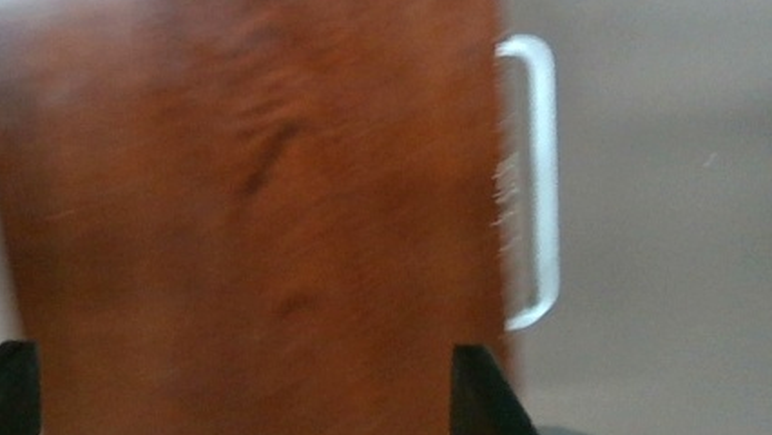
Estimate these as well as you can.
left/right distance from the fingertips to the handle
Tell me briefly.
Just about 0.190m right.
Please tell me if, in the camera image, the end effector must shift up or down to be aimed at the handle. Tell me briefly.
Up, in the camera frame.
